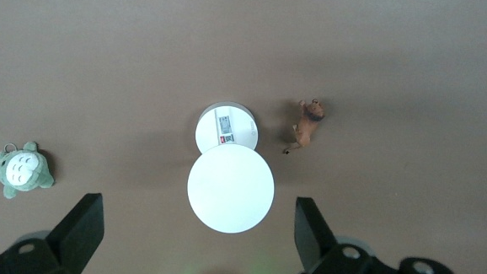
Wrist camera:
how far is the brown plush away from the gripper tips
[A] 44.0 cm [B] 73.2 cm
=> [A]
